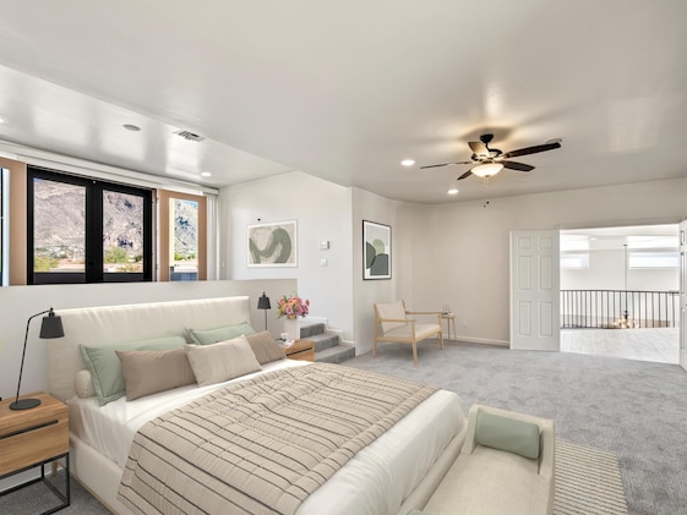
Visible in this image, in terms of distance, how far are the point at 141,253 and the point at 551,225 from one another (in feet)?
22.3

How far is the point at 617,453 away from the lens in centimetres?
253

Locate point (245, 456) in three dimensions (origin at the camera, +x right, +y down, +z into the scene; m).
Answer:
(-0.42, 0.87, 1.56)

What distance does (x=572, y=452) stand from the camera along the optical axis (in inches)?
102

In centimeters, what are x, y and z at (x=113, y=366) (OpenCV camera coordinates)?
(-153, 73, 244)

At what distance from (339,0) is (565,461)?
10.5ft

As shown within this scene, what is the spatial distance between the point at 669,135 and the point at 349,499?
4.31m

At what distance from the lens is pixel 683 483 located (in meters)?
2.13

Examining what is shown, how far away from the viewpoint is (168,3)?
5.95 ft

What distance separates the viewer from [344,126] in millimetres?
3298

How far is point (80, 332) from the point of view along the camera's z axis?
2.56 meters

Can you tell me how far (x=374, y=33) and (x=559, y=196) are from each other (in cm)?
511

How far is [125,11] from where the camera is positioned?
188 cm

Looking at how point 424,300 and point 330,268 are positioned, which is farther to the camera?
point 424,300

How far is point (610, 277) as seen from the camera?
11.4 meters

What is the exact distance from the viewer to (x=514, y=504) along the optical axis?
150cm

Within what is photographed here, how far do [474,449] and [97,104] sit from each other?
164 inches

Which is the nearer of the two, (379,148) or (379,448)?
(379,448)

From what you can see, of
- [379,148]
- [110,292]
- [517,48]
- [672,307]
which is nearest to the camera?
[517,48]

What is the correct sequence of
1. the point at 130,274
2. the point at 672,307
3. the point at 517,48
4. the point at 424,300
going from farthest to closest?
the point at 672,307
the point at 424,300
the point at 130,274
the point at 517,48

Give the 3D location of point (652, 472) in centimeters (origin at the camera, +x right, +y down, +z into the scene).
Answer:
(207, 144, 227)

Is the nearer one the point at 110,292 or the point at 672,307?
the point at 110,292

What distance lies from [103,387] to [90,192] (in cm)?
424
